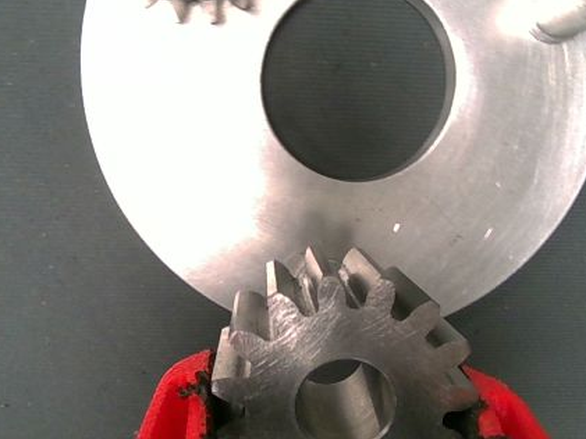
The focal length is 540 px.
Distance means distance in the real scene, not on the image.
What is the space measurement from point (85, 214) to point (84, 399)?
0.176 ft

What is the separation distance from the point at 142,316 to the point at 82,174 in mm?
42

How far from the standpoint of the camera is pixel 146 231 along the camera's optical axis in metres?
0.14

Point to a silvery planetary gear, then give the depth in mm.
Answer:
[341, 400], 94 mm

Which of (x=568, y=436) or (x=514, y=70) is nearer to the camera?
(x=514, y=70)

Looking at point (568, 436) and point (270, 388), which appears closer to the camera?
point (270, 388)

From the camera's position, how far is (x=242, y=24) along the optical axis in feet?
0.44

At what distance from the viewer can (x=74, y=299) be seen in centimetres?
14.5

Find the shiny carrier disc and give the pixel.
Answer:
[174, 171]

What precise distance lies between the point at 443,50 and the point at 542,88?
2.8 centimetres

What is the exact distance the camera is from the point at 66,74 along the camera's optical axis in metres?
0.14

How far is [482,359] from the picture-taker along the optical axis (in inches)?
6.45

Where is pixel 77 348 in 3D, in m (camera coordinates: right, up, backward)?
(-0.060, -0.036, -0.148)

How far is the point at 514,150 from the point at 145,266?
0.341 feet

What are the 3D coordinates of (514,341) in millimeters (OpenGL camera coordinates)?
(67, -37, -164)

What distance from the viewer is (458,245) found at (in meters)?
0.15

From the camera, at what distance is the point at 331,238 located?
146mm

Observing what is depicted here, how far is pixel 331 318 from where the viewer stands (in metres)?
0.08
